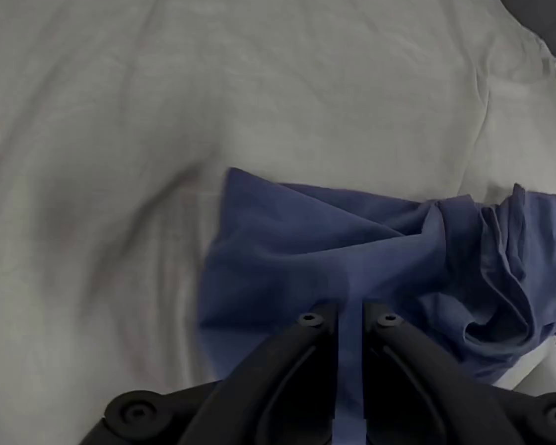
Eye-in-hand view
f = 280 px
The depth gap between the spot at (102,104) and the farther spot at (543,4) is 0.304 m.
Between the spot at (161,366) and the spot at (312,135), the one lying at greater depth is the spot at (312,135).
The camera's distance to the spot at (146,336) comes out to 0.135 m.
The nearer to the camera, of the spot at (169,6) and the spot at (144,214), is the spot at (144,214).
